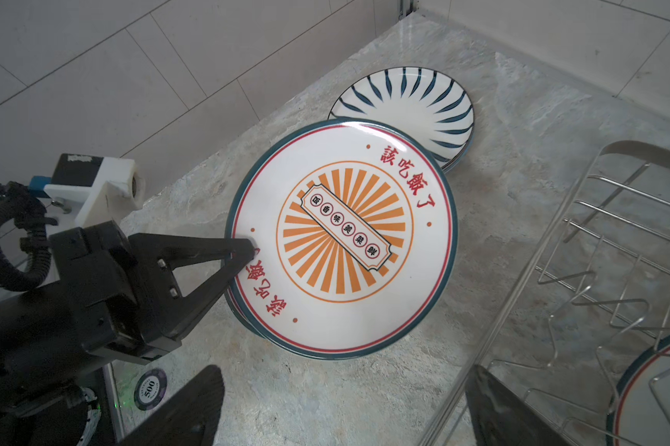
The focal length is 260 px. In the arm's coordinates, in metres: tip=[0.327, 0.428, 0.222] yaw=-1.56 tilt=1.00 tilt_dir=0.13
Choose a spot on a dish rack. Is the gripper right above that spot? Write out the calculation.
Dish rack: pixel (619, 279)
Spot straight below the gripper: (372, 387)
Offset right in the picture ≈ 0.255 m
Offset up in the picture ≈ 0.084 m
Picture right, in the arm's axes = (cos(yaw), sin(yaw)) = (cos(-1.56), sin(-1.56)) = (0.011, -1.000)
Picture up, in the arm's axes = (-sin(yaw), cos(yaw)) = (1.000, 0.011)
Move = offset right × picture right + offset up × picture up = 0.255 × (0.011, -1.000) + 0.084 × (1.000, 0.011) = (0.087, -0.254) m
New position = tip + move = (0.327, 0.428) + (0.087, -0.254) = (0.414, 0.174) m
Distance to move = √(0.087² + (-0.254)²) = 0.268 m
Lined up (within 0.02 m)? 0.268 ≥ 0.02, so no
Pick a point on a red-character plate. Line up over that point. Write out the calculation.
Red-character plate: pixel (344, 210)
Spot straight below the gripper: (372, 387)
Offset right in the picture ≈ -0.005 m
Offset up in the picture ≈ 0.117 m
Picture right, in the arm's axes = (cos(yaw), sin(yaw)) = (cos(-1.56), sin(-1.56)) = (0.011, -1.000)
Picture up, in the arm's axes = (-sin(yaw), cos(yaw)) = (1.000, 0.011)
Move = offset right × picture right + offset up × picture up = -0.005 × (0.011, -1.000) + 0.117 × (1.000, 0.011) = (0.117, 0.006) m
New position = tip + move = (0.327, 0.428) + (0.117, 0.006) = (0.444, 0.434) m
Distance to move = √(0.117² + 0.006²) = 0.117 m
Lined up before moving (within 0.02 m)? 0.117 ≥ 0.02, so no
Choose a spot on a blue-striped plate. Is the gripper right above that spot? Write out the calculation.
Blue-striped plate: pixel (411, 98)
Spot straight below the gripper: (372, 387)
Offset right in the picture ≈ 0.089 m
Offset up in the picture ≈ 0.354 m
Picture right, in the arm's axes = (cos(yaw), sin(yaw)) = (cos(-1.56), sin(-1.56)) = (0.011, -1.000)
Picture up, in the arm's axes = (-sin(yaw), cos(yaw)) = (1.000, 0.011)
Move = offset right × picture right + offset up × picture up = 0.089 × (0.011, -1.000) + 0.354 × (1.000, 0.011) = (0.355, -0.085) m
New position = tip + move = (0.327, 0.428) + (0.355, -0.085) = (0.682, 0.343) m
Distance to move = √(0.355² + (-0.085)²) = 0.365 m
Lined up (within 0.02 m)? 0.365 ≥ 0.02, so no
